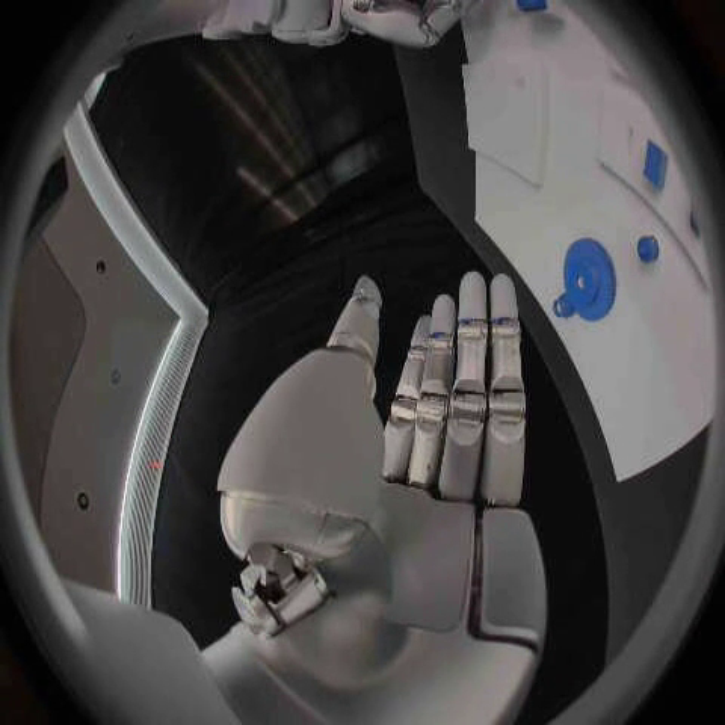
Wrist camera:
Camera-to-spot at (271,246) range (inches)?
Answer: 52.5
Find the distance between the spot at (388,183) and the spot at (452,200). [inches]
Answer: 35.8
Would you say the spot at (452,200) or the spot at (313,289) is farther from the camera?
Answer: spot at (313,289)
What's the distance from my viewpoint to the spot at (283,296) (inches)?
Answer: 49.5
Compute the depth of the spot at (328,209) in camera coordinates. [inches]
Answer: 47.8
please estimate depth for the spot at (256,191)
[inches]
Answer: 39.8
